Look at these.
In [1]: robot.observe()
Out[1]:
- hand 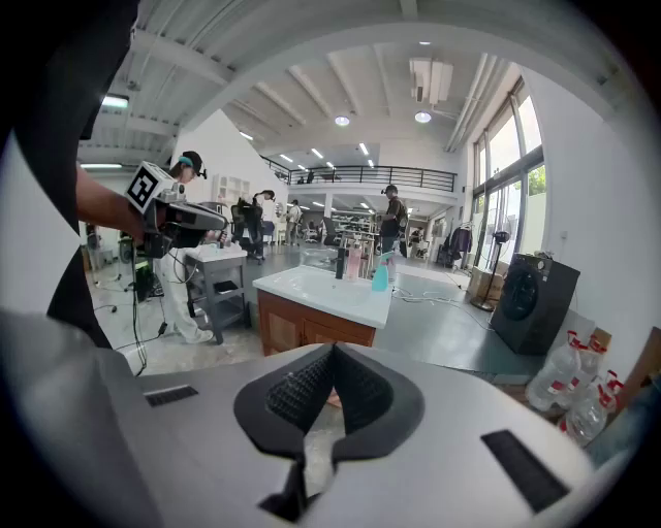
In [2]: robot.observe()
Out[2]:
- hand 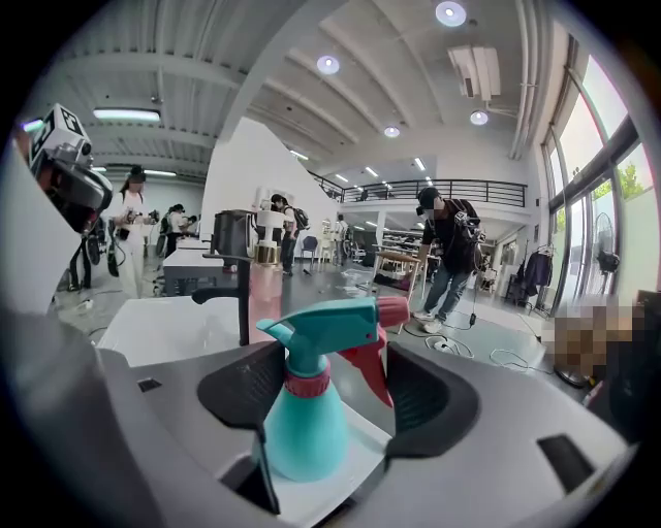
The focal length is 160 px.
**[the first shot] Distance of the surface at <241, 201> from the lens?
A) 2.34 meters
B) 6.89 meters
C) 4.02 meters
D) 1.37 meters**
A

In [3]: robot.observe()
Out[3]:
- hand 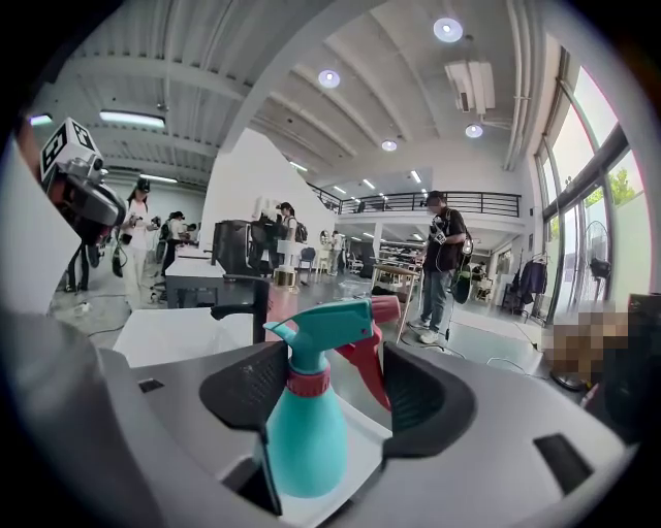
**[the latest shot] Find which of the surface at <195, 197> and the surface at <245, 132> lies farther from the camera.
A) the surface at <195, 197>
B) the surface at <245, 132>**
A

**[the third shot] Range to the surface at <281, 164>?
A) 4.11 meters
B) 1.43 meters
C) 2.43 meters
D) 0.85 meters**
A

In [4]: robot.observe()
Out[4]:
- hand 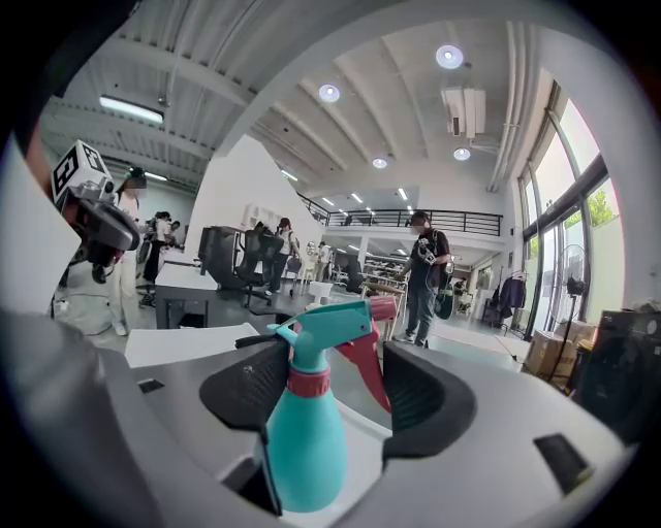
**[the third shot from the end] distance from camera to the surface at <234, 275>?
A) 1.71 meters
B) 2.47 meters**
B

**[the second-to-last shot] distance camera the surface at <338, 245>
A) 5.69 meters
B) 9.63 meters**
A

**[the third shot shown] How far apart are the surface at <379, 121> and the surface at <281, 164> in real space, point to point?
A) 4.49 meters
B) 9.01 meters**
A

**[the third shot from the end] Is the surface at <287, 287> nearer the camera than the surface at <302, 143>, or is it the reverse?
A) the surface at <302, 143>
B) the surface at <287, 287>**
B

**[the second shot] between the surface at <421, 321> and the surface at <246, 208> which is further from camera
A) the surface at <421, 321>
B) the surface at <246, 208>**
B

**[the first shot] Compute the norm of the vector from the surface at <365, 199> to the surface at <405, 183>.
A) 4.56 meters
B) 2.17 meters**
B

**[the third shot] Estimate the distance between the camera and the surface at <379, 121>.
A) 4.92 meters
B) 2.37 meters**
A

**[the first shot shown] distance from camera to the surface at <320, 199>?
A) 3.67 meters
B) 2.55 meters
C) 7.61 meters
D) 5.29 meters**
C

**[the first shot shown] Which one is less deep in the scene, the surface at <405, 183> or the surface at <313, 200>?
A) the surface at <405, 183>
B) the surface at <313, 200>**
A

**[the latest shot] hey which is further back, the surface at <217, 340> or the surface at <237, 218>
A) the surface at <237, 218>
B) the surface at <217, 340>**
A

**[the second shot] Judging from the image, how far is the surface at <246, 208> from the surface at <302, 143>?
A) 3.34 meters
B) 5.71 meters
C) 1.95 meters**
B

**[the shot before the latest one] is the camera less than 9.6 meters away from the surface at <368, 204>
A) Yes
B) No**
A

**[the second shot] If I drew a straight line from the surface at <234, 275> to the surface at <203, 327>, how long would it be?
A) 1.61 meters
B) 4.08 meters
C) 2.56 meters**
C

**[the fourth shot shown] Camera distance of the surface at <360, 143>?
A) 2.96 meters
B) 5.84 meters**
B

